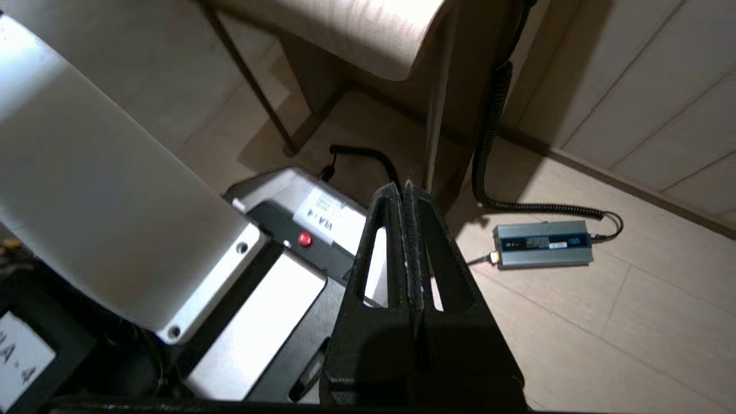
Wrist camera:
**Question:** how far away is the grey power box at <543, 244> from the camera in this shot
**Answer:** roughly 92.1 centimetres

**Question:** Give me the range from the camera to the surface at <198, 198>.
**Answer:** roughly 30.9 centimetres

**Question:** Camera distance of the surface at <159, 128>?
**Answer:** roughly 127.4 centimetres

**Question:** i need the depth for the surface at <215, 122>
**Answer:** roughly 124.8 centimetres

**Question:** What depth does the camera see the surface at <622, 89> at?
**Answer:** roughly 69.5 centimetres

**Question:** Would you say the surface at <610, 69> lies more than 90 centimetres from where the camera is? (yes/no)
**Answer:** no

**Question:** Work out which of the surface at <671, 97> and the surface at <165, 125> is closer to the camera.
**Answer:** the surface at <671, 97>

